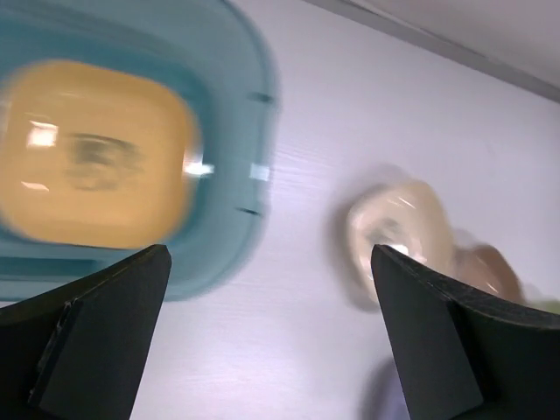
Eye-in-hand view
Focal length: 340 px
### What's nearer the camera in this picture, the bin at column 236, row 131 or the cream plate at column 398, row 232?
the bin

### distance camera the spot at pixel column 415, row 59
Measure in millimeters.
approximately 462 mm

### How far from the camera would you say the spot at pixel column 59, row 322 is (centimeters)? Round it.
approximately 8 cm

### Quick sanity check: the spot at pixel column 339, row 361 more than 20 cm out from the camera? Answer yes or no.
yes

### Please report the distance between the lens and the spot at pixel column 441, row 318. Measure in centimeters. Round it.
approximately 9 cm

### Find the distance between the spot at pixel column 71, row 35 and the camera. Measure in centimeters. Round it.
approximately 30 cm

